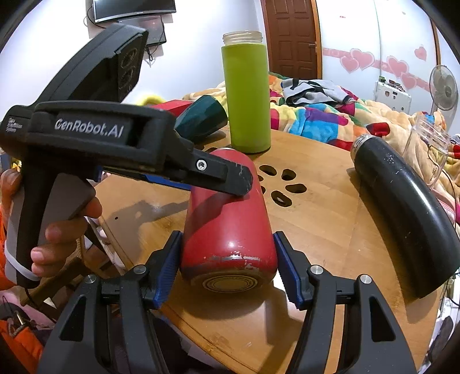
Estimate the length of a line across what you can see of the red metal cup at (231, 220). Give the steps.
Actual size ≈ 5.4 cm
Endpoints: (186, 216), (269, 224)
Size in pixels = sqrt((269 - 186)^2 + (224 - 216)^2) = 83 px
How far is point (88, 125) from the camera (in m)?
0.048
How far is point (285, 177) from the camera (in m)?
0.227
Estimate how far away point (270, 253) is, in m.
0.093
